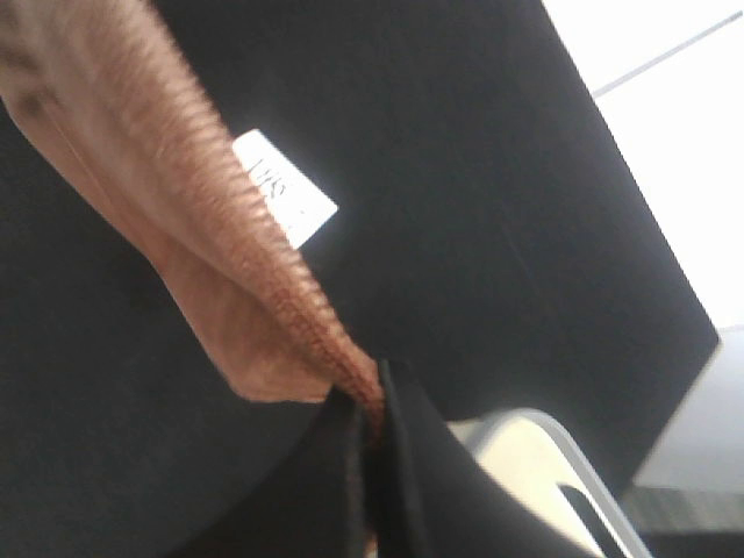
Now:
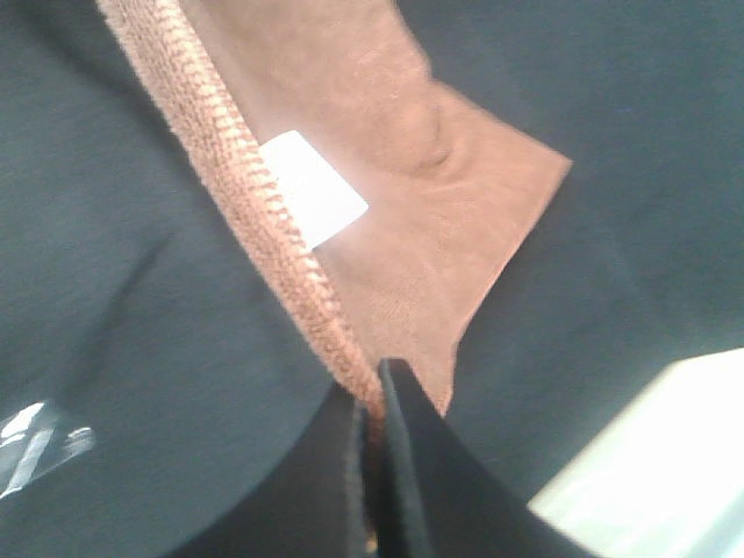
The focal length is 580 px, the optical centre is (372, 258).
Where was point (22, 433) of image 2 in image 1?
out of view
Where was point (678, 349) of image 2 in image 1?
hidden
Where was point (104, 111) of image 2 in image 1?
out of view
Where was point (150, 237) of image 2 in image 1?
out of view
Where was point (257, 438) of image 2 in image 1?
out of view
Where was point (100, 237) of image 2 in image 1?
out of view
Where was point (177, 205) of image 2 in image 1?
out of view
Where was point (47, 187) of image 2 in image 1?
out of view
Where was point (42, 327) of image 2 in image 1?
out of view
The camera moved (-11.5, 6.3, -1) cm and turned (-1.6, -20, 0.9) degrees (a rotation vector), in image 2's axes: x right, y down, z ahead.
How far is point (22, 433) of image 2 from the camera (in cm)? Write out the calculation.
Match in image 1: out of view, so can't triangulate
Depth ≈ 37.6 cm
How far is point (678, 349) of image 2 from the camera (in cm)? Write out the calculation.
Match in image 1: hidden, so can't triangulate
Depth ≈ 48.1 cm
